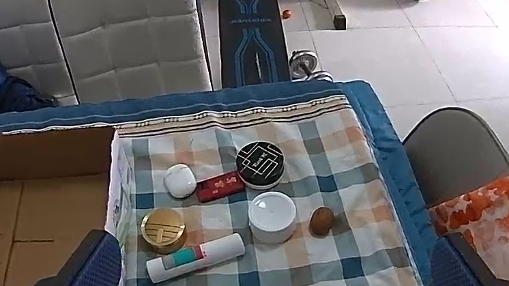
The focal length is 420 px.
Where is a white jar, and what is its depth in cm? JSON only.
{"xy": [271, 216], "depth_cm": 57.0}
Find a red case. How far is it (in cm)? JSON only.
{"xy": [220, 187], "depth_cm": 62.1}
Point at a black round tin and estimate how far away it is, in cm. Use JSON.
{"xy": [260, 166], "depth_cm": 63.3}
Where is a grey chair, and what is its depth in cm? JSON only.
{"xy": [458, 158], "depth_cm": 60.4}
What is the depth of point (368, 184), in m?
0.61
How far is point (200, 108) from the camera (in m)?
0.73
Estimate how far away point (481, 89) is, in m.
1.83
